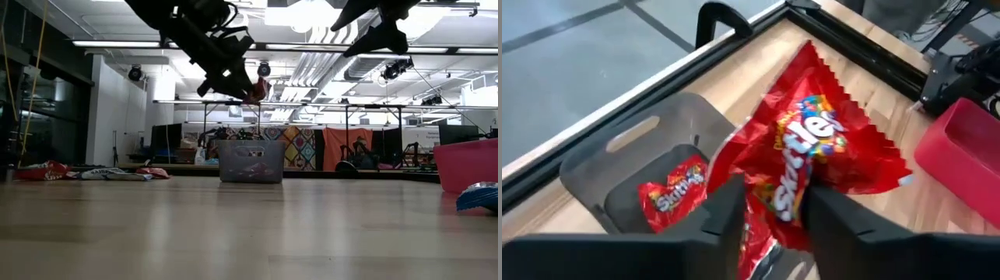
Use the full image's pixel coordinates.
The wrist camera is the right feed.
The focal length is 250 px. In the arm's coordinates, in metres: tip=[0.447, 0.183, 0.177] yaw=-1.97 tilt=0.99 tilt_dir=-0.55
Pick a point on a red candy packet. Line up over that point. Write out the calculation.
Red candy packet: at (813, 140)
Where the gripper would land: (775, 185)
Error right in the picture ≈ 0.005 m
Error up in the picture ≈ 0.003 m
Picture right, in the arm's axes = (cos(yaw), sin(yaw)) = (cos(-1.97), sin(-1.97)) = (-0.389, -0.921)
Picture up, in the arm's axes = (-sin(yaw), cos(yaw)) = (0.921, -0.389)
Move = error right × picture right + error up × picture up = 0.005 × (-0.389, -0.921) + 0.003 × (0.921, -0.389) = (0.001, -0.006) m
Target = tip + move = (0.447, 0.183) + (0.001, -0.006) = (0.448, 0.177) m
Length of the move = √(0.001² + (-0.006)²) = 0.006 m
Lined up before the move (within 0.02 m)? 0.006 < 0.02, so yes
